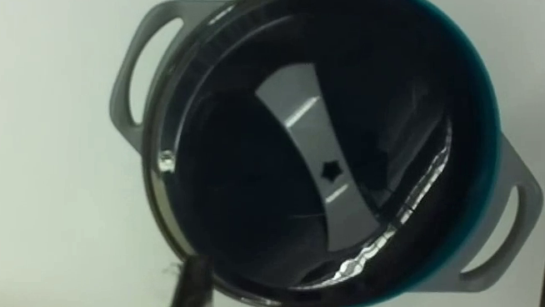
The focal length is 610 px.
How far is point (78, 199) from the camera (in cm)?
29.3
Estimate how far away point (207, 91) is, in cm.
18.8
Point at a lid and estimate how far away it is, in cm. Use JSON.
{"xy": [311, 139], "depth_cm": 18.5}
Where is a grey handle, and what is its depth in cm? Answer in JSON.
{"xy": [448, 279], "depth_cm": 21.7}
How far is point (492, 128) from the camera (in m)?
0.201
